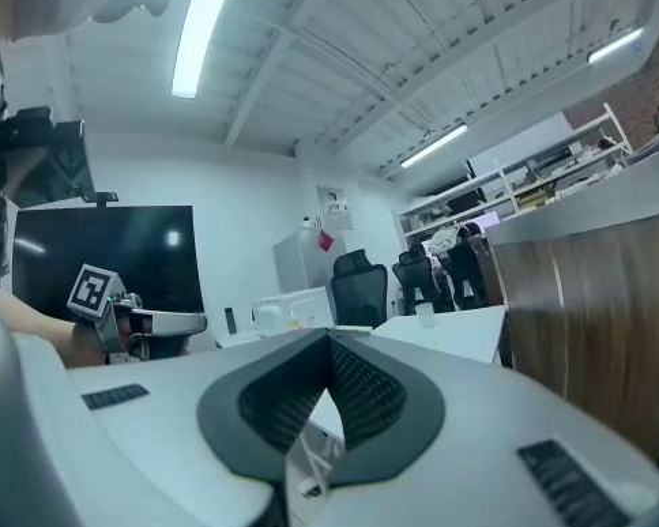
Give the 3D distance separating point (x=296, y=104) and point (x=324, y=249).
[1] 0.85 m
[2] 1.66 m
Answer: 2
Can you see whether point (x=296, y=104) or point (x=285, y=56) is farther from the camera?
[1] point (x=285, y=56)
[2] point (x=296, y=104)
Answer: 2
Would point (x=274, y=151) be more than 1 m from the camera in this shot?
[1] Yes
[2] No
Answer: 1
